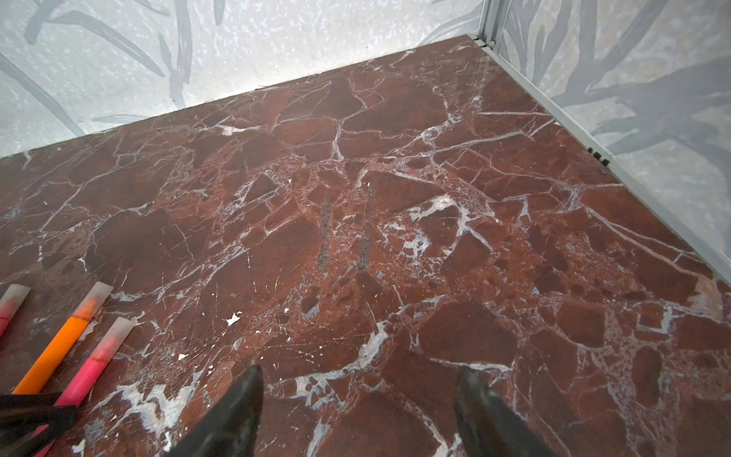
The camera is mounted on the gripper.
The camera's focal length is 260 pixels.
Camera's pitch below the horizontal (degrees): 55°
